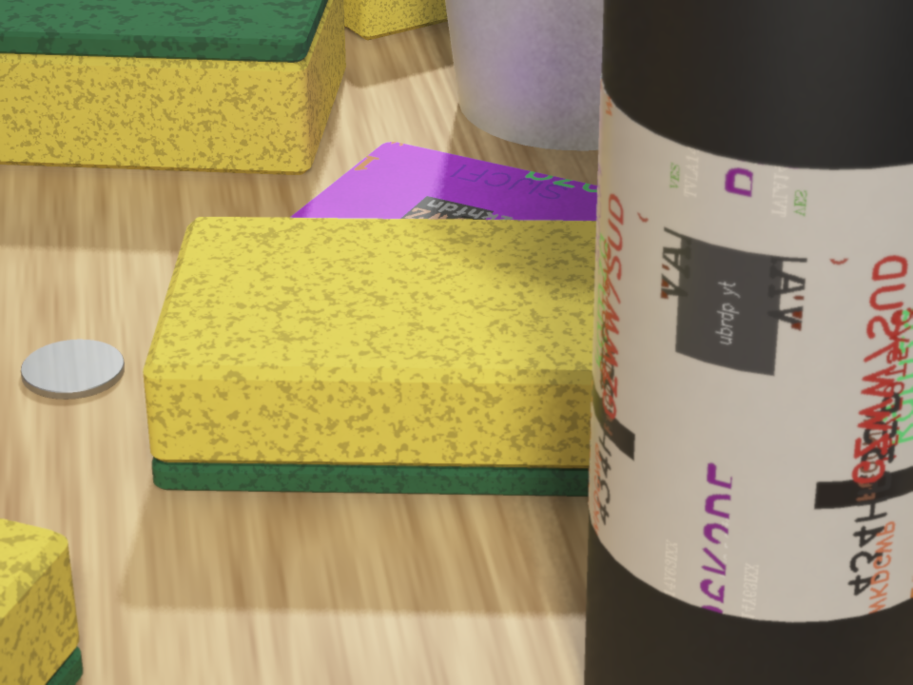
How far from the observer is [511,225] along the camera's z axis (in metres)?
0.464

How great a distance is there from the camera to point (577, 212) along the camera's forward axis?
0.529 meters

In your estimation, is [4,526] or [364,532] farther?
[364,532]

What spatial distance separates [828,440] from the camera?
311mm

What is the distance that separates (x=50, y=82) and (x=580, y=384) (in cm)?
19.3

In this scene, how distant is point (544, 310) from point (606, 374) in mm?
104

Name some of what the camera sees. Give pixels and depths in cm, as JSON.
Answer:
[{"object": "coin", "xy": [72, 369], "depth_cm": 46.5}]

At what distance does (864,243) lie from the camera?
0.295 metres

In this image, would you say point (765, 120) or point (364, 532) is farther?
point (364, 532)

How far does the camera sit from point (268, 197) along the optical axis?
53.9cm

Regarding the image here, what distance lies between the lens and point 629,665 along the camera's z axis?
0.347 meters

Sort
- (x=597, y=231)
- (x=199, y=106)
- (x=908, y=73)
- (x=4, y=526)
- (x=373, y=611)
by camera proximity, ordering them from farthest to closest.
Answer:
(x=199, y=106) > (x=373, y=611) > (x=4, y=526) > (x=597, y=231) > (x=908, y=73)

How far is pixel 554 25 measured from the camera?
540 mm

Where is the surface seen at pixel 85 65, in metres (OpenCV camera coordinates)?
(-0.091, -0.068, 0.538)

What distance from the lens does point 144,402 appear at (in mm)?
457

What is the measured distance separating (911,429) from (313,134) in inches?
10.43

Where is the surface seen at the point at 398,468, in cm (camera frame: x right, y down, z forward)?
(-1.1, 2.4, 42.5)

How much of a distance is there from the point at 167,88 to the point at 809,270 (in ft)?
0.902
